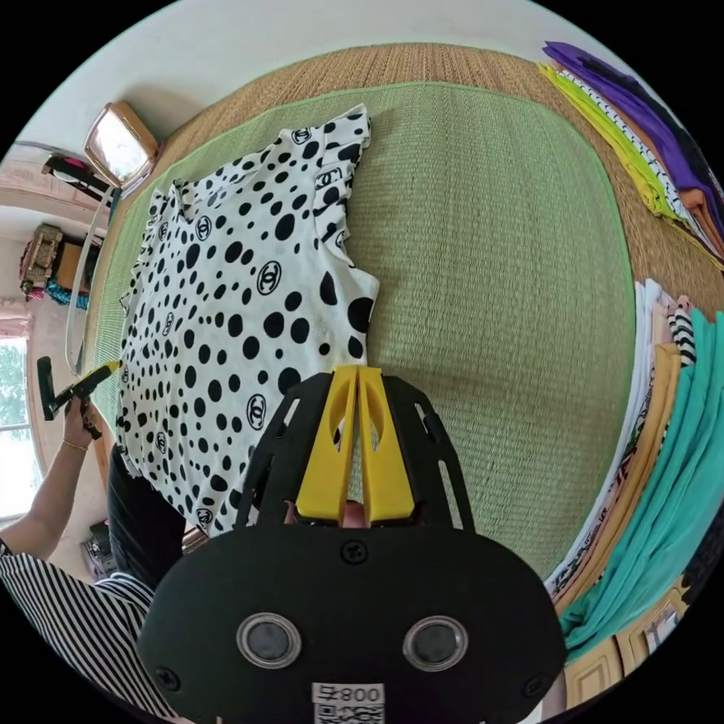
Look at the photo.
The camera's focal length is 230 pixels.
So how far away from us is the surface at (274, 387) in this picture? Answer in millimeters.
203 millimeters

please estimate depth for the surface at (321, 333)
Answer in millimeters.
185 millimeters

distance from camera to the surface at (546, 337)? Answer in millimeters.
143 millimeters

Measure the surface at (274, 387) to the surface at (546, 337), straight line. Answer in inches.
9.2 inches

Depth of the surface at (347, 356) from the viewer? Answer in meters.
0.176 meters

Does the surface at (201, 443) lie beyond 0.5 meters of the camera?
no

